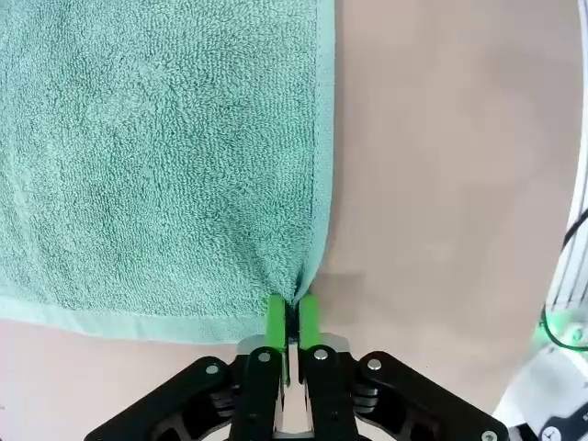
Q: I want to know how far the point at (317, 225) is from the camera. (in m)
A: 0.145 metres
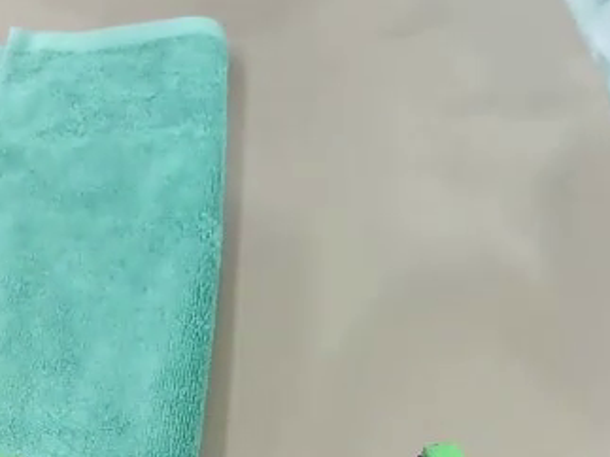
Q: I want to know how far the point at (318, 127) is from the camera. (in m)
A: 0.450 metres
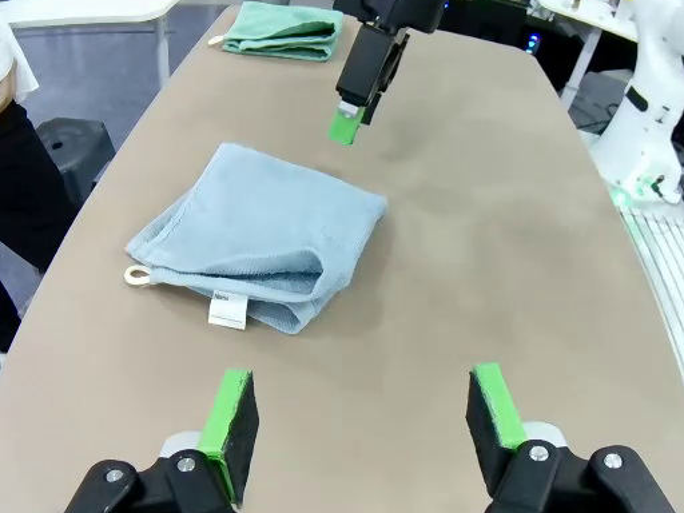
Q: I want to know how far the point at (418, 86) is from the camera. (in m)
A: 0.673 metres
